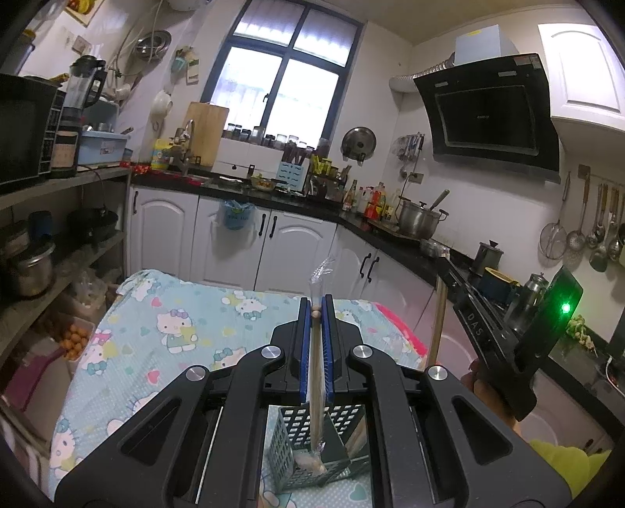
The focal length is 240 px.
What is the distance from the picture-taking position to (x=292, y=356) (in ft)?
0.252

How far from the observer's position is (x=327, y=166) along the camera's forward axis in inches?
70.73

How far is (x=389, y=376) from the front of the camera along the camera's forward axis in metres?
0.065

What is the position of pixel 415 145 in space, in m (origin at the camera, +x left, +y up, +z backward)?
(-0.810, 0.815, -1.642)

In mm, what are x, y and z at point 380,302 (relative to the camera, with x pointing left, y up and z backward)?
(-295, -227, -990)

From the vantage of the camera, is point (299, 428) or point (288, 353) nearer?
point (288, 353)

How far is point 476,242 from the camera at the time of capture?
1.106m

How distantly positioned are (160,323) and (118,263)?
1066 mm

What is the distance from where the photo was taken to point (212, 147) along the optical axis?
155.7 cm

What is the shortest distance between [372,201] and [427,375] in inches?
66.08

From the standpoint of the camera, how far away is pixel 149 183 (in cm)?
105.3

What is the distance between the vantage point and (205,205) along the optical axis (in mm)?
1198

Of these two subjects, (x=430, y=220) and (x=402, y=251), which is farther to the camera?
(x=430, y=220)

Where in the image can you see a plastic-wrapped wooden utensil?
[315,375]

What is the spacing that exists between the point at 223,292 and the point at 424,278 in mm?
649

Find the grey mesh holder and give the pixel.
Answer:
(318,449)

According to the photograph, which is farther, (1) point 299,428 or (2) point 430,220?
(2) point 430,220

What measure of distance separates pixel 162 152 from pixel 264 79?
3.338ft

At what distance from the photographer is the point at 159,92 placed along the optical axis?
1.097m
